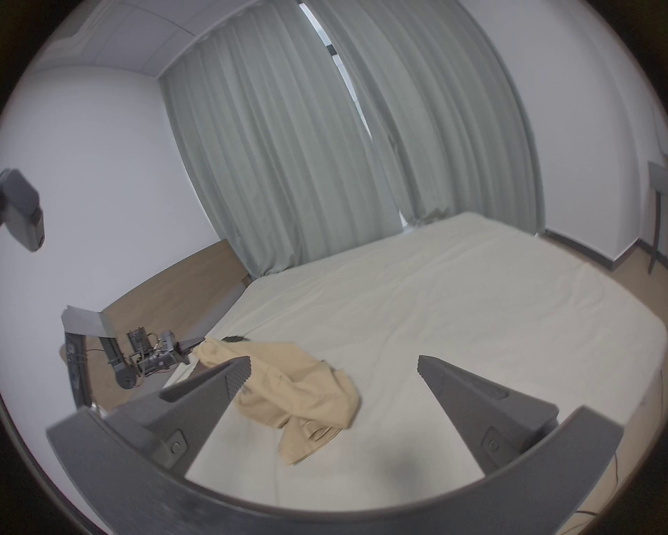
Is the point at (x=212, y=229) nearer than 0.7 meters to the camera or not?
no
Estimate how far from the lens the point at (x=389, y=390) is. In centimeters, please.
36
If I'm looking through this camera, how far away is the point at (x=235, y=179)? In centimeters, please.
128
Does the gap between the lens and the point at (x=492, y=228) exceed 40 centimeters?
yes
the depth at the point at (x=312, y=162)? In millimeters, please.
1174
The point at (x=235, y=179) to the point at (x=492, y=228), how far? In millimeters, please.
1852
